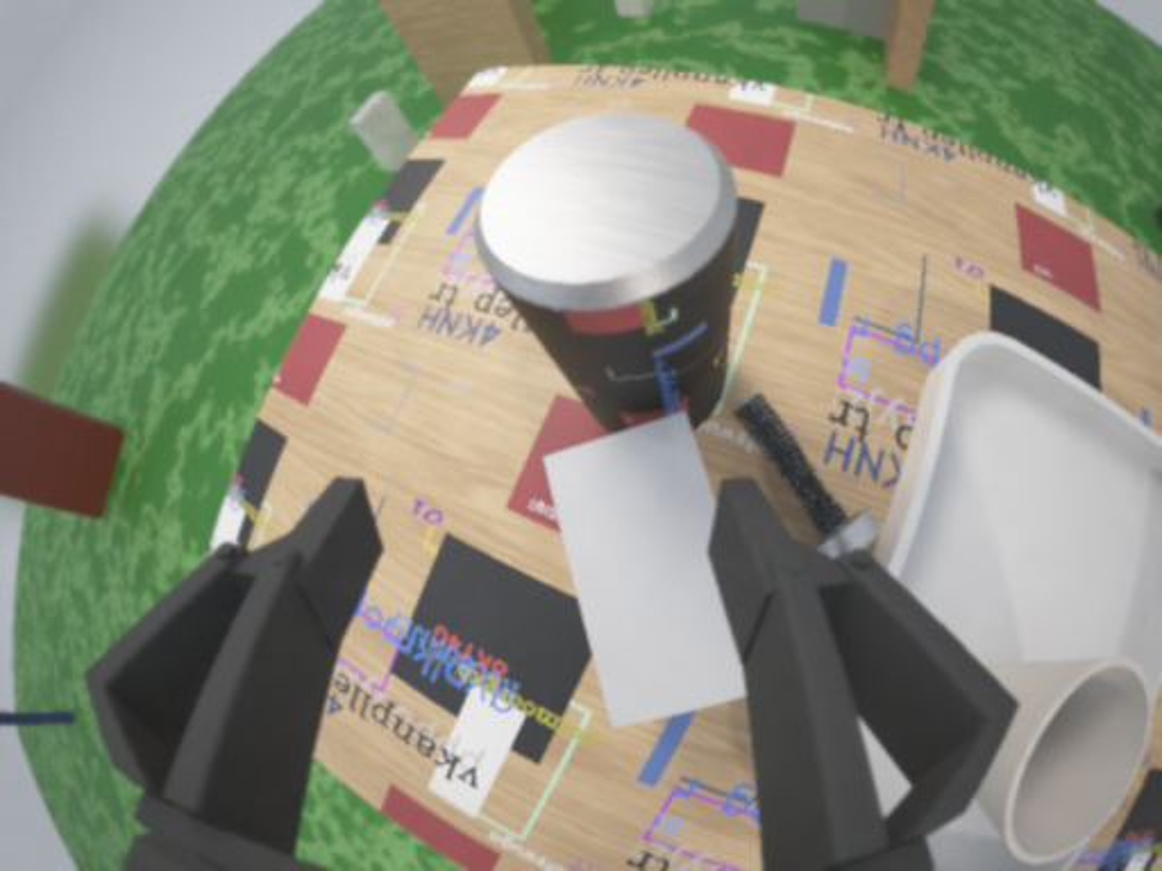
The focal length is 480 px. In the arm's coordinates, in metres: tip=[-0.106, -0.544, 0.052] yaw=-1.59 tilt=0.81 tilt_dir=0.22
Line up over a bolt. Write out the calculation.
Bolt: pixel (804, 479)
Going straight down, the gripper lands at: (581, 533)
Offset right in the image ≈ 0.079 m
Offset up in the image ≈ 0.018 m
Image right, in the arm's axes = (cos(yaw), sin(yaw)) = (cos(-1.59), sin(-1.59)) = (-0.019, -1.000)
Image up, in the arm's axes = (-sin(yaw), cos(yaw)) = (1.000, -0.019)
Move = offset right · image right + offset up · image up = 0.079 · (-0.019, -1.000) + 0.018 · (1.000, -0.019) = (0.016, -0.079) m
New position = tip + move = (-0.106, -0.544) + (0.016, -0.079) = (-0.090, -0.623) m
Length of the move = √(0.016² + (-0.079)²) = 0.081 m
Lined up before the move (within 0.02 m)? 0.081 ≥ 0.02, so no
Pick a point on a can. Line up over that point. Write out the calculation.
Can: pixel (620, 261)
Going straight down, the gripper lands at: (581, 533)
Offset right in the image ≈ 0.025 m
Offset up in the image ≈ 0.048 m
Image right, in the arm's axes = (cos(yaw), sin(yaw)) = (cos(-1.59), sin(-1.59)) = (-0.019, -1.000)
Image up, in the arm's axes = (-sin(yaw), cos(yaw)) = (1.000, -0.019)
Move = offset right · image right + offset up · image up = 0.025 · (-0.019, -1.000) + 0.048 · (1.000, -0.019) = (0.048, -0.026) m
New position = tip + move = (-0.106, -0.544) + (0.048, -0.026) = (-0.058, -0.570) m
Length of the move = √(0.048² + (-0.026)²) = 0.055 m
Lined up before the move (within 0.02 m)? 0.055 ≥ 0.02, so no
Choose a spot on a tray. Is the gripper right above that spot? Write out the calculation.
Tray: pixel (1024, 538)
Going straight down, the gripper lands at: (581, 533)
Offset right in the image ≈ 0.195 m
Offset up in the image ≈ -0.017 m
Image right, in the arm's axes = (cos(yaw), sin(yaw)) = (cos(-1.59), sin(-1.59)) = (-0.019, -1.000)
Image up, in the arm's axes = (-sin(yaw), cos(yaw)) = (1.000, -0.019)
Move = offset right · image right + offset up · image up = 0.195 · (-0.019, -1.000) + (-0.017) · (1.000, -0.019) = (-0.021, -0.195) m
New position = tip + move = (-0.106, -0.544) + (-0.021, -0.195) = (-0.127, -0.739) m
Length of the move = √((-0.021)² + (-0.195)²) = 0.196 m
Lined up (within 0.02 m)? 0.196 ≥ 0.02, so no
